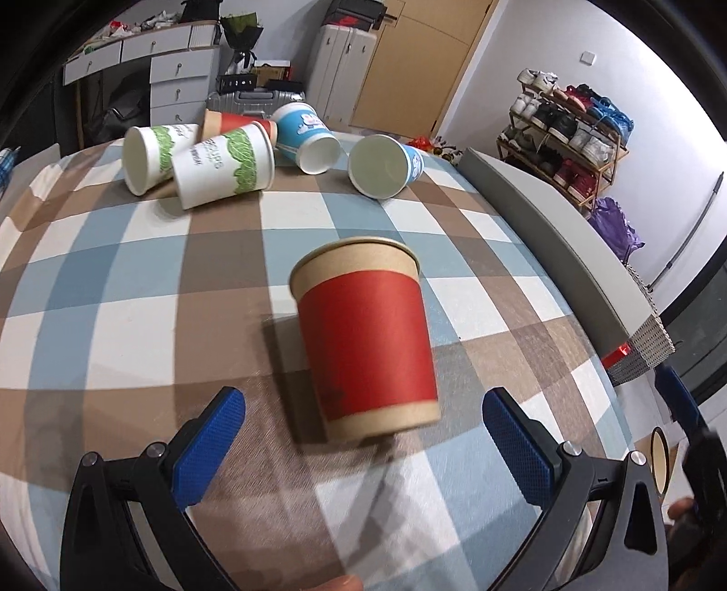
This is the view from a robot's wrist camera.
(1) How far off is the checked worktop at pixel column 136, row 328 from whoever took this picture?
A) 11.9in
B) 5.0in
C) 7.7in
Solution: B
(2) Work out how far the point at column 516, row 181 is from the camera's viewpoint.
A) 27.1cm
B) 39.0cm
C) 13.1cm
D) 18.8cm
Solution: B
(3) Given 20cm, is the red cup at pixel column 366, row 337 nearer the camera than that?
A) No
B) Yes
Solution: B
